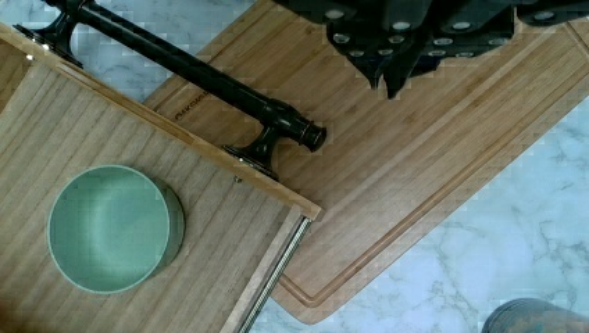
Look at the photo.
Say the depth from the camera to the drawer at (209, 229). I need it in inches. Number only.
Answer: 16.6
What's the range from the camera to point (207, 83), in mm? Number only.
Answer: 378
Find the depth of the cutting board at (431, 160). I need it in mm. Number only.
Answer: 424
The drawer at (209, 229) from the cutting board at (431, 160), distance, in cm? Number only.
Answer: 22.9
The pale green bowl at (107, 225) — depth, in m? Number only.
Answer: 0.427
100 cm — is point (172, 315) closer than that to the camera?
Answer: Yes
